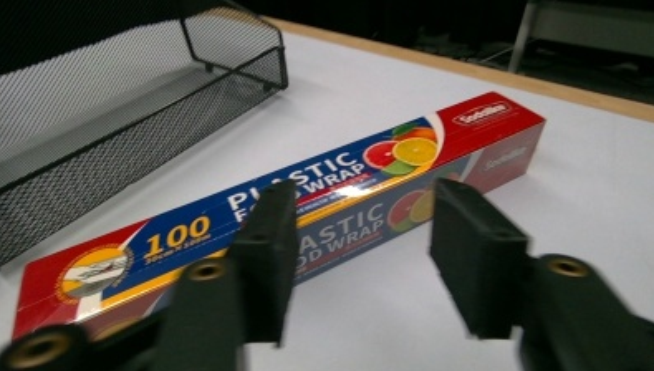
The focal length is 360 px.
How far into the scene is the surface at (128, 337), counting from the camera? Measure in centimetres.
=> 6.5
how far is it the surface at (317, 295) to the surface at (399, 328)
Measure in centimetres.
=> 5.5
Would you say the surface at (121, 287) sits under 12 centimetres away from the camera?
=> No
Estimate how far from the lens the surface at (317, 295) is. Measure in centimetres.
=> 23.2
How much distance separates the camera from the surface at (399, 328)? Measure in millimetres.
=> 213
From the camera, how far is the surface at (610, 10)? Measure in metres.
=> 1.259
